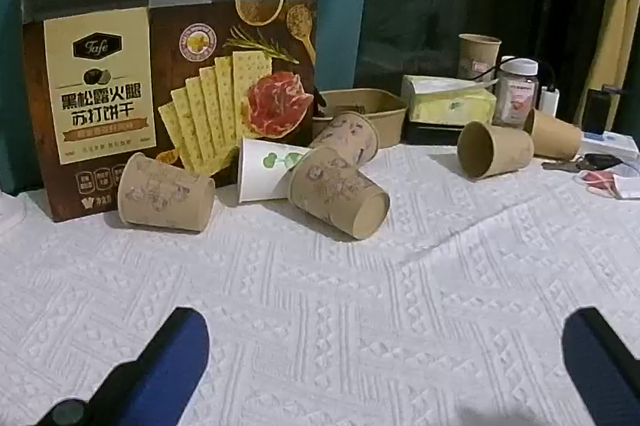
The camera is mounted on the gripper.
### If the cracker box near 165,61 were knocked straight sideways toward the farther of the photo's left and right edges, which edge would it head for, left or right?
right

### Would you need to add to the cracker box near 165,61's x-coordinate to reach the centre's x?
yes

